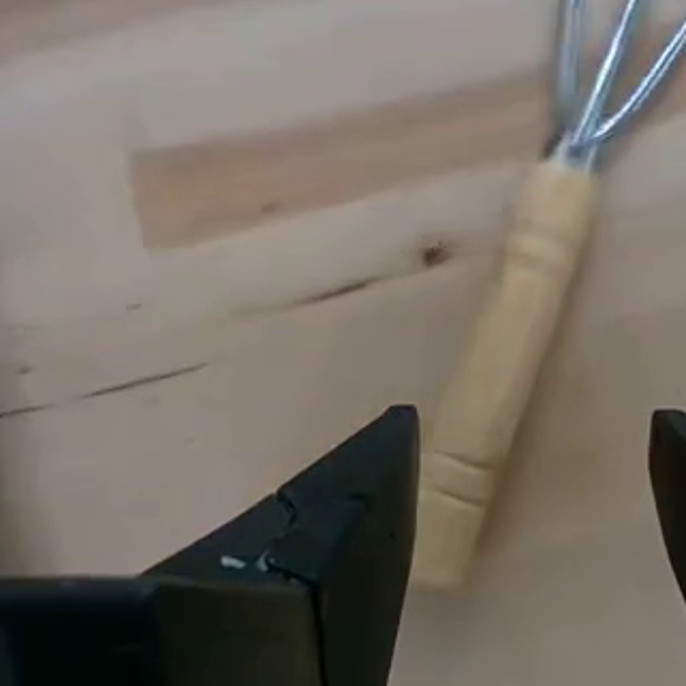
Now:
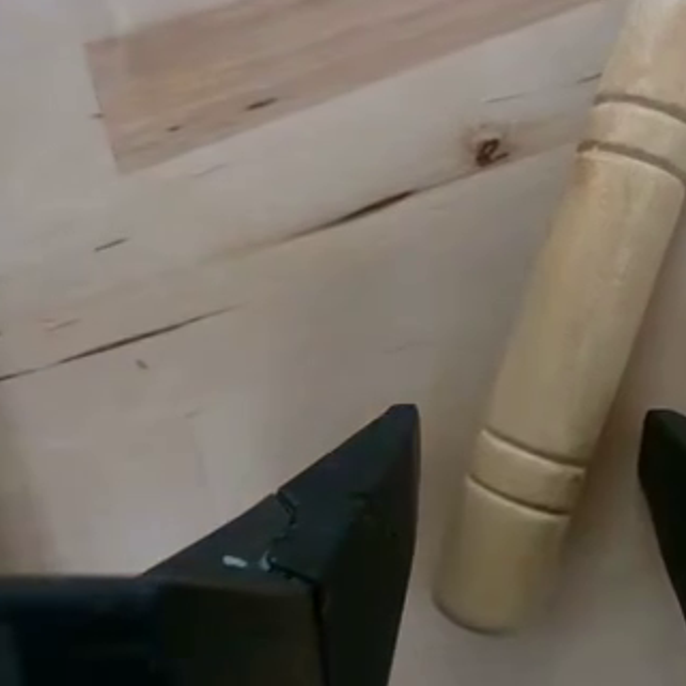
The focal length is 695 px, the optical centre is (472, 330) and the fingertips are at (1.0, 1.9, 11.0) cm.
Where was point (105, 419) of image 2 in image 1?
[115, 445]
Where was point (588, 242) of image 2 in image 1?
[503, 319]
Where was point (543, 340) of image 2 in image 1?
[470, 383]
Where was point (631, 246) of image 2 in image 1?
[532, 323]
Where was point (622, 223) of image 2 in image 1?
[527, 307]
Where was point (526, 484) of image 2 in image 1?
[454, 482]
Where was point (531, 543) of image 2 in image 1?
[455, 525]
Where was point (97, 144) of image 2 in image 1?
[129, 228]
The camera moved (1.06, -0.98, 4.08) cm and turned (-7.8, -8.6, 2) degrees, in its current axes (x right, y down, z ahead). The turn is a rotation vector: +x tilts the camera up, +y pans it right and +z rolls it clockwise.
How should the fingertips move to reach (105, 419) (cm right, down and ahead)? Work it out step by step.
In image 1: (115, 445)
Lens distortion: small
Without the rotation = (115, 445) rotated by (7.8, 8.6, -2) degrees = (244, 355)
Parallax in x = 244 - 105 = 139 px
Pixels from centre = 244 - 472 = -228 px
Depth = (focal length × move right - pixels from centre × move ahead) / parallax = (695 × 1.06 - (-228) × 4.08) / 139 = (736.7 - (-930.24)) / 139 = 1666.94 / 139 = 12.0 cm
Right of the camera = (x - centre x) × depth / focal length = (105 - 472) × 12.0 / 695 = -6.3 cm
Down from the camera = (y - centre y) × depth / focal length = (419 - 330) × 12.0 / 695 = 1.5 cm
From the fingertips = (right, down, depth) - fingertips = (-6.3, 1.5, 12.0) - (1.0, 1.9, 11.0) = (-7.3, -0.4, 1.0) cm
Is that point where the fingertips would close? no
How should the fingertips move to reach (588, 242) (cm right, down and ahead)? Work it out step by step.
In image 1: (503, 319)
Lens distortion: small
Without the rotation = (503, 319) rotated by (7.8, 8.6, -2) degrees = (608, 219)
Parallax in y = 219 - 242 = -23 px
Pixels from centre = 219 - 330 = -111 px
Depth = (focal length × move down - pixels from centre × move ahead) / parallax = (695 × (-0.98) - (-111) × 4.08) / (-23) = (-681.1 - (-452.88)) / (-23) = -228.22 / (-23) = 9.9 cm
Right of the camera = (x - centre x) × depth / focal length = (588 - 472) × 9.9 / 695 = 1.7 cm
Down from the camera = (y - centre y) × depth / focal length = (242 - 330) × 9.9 / 695 = -1.3 cm
From the fingertips = (right, down, depth) - fingertips = (1.7, -1.3, 9.9) - (1.0, 1.9, 11.0) = (0.7, -3.2, -1.1) cm
Is that point where the fingertips would close? no
